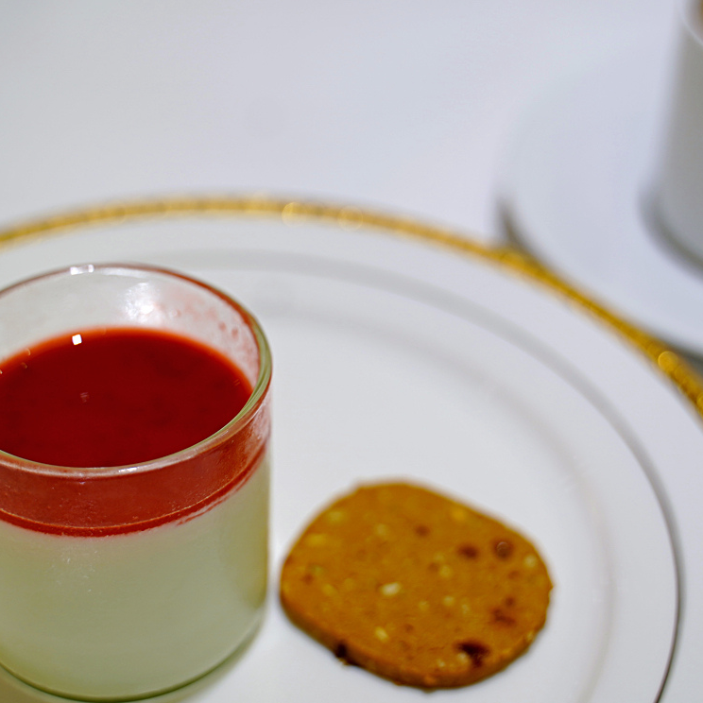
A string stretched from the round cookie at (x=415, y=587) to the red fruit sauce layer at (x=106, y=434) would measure 3.1 inches.
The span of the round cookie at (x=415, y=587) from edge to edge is 2.3 inches.
